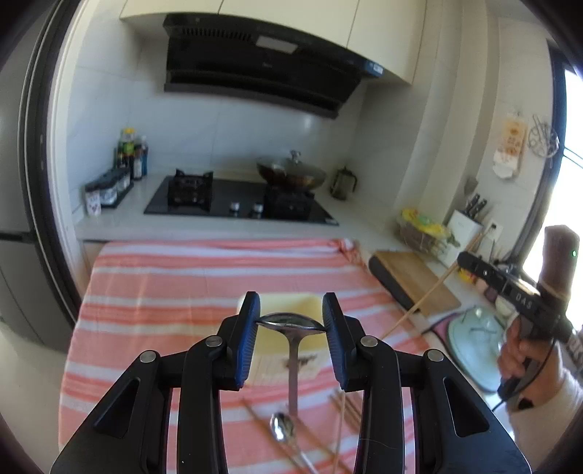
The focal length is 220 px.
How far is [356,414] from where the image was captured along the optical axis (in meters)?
0.325

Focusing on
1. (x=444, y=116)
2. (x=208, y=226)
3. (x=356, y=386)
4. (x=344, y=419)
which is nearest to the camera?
(x=356, y=386)

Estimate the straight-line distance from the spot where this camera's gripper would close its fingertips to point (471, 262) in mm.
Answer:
206

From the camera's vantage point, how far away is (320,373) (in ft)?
1.320

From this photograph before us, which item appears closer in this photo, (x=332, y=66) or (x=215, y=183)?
(x=332, y=66)

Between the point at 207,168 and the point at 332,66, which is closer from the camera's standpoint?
the point at 332,66

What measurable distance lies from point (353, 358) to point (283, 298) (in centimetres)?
35.2

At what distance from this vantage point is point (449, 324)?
0.495 metres

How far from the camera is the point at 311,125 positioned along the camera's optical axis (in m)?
1.138

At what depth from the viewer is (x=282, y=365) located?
31.6 centimetres

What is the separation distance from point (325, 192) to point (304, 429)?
3.972 ft

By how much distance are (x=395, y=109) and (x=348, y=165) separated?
46.3 centimetres

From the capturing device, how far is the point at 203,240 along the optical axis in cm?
65.0

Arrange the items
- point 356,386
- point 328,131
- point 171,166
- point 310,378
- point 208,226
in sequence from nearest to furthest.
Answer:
point 356,386 → point 310,378 → point 208,226 → point 171,166 → point 328,131

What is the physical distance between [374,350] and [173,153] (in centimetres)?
122.4

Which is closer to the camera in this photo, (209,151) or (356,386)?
(356,386)

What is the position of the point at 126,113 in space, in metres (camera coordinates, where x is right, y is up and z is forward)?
(-0.796, 0.625, 0.752)

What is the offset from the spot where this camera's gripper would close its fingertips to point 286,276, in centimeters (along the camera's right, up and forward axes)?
(-0.7, -6.8, 51.9)

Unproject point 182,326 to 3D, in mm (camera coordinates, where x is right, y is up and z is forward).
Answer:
(-226, -181, 413)

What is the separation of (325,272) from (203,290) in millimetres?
382

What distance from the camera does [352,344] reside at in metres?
0.074

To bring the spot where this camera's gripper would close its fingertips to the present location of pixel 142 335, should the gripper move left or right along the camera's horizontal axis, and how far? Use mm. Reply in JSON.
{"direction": "left", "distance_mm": 300}

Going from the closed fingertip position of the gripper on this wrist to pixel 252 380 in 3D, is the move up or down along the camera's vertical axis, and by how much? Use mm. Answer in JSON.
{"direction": "down", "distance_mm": 206}

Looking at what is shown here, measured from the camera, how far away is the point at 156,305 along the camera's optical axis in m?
0.437

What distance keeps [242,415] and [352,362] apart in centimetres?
35.5

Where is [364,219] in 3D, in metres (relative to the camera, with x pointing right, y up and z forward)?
(0.373, 0.110, 1.079)

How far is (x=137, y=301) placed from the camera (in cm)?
42.6
